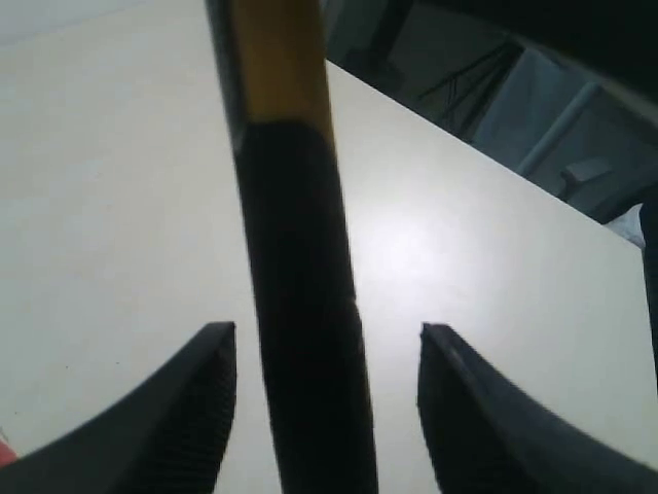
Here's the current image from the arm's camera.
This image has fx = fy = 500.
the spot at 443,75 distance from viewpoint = 183.4 centimeters.
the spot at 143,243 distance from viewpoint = 37.9 centimeters.
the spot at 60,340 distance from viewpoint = 30.8 centimeters.
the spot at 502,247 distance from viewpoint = 53.9 centimeters.
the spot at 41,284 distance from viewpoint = 32.9 centimeters.
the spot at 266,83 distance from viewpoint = 7.7 centimeters.
